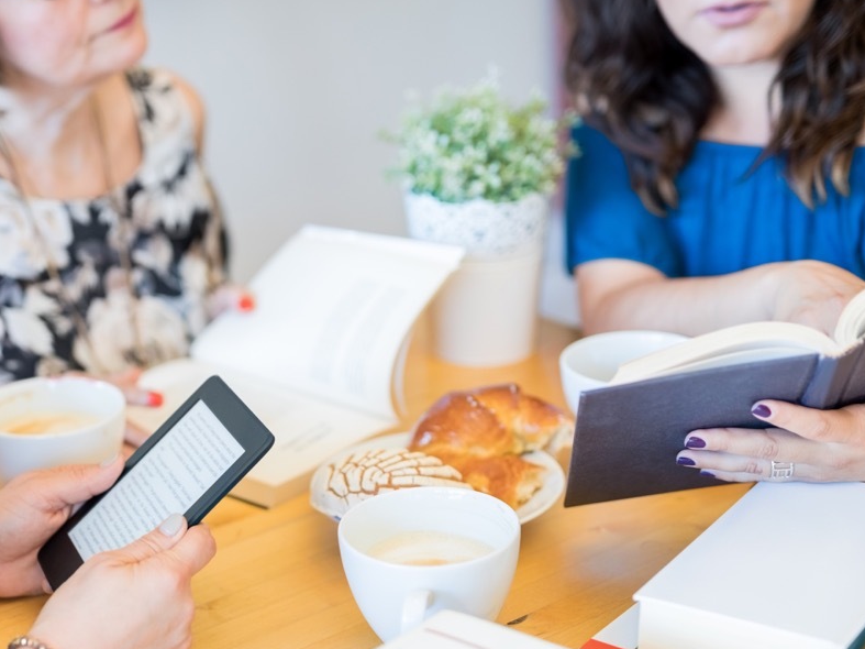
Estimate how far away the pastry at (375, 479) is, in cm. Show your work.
Opposite edges: (311, 504), (454, 468)
Physical size: about 12.5 cm
Size in the image = sqrt((454 - 311)^2 + (504 - 468)^2) = 147 px
Focal length: about 1270 px
Distance from the camera = focal length * physical size / size in the image = 1270 * 12.5 / 147 = 108.0 cm
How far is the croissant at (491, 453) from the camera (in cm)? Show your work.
Opposite edges: (423, 415), (539, 488)
Physical size: about 12.6 cm
Size in the image = sqrt((539 - 423)^2 + (488 - 415)^2) = 137 px
Distance from the camera = focal length * physical size / size in the image = 1270 * 12.6 / 137 = 116.8 cm
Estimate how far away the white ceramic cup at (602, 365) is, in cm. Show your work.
Opposite edges: (570, 410), (684, 337)
Physical size: about 13.6 cm
Size in the image = sqrt((684 - 570)^2 + (410 - 337)^2) = 135 px
Distance from the camera = focal length * physical size / size in the image = 1270 * 13.6 / 135 = 127.9 cm
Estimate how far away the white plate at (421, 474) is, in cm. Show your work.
Opposite edges: (311, 477), (564, 482)
Physical size: about 22.4 cm
Size in the image = sqrt((564 - 311)^2 + (482 - 477)^2) = 253 px
Distance from the camera = focal length * physical size / size in the image = 1270 * 22.4 / 253 = 112.4 cm
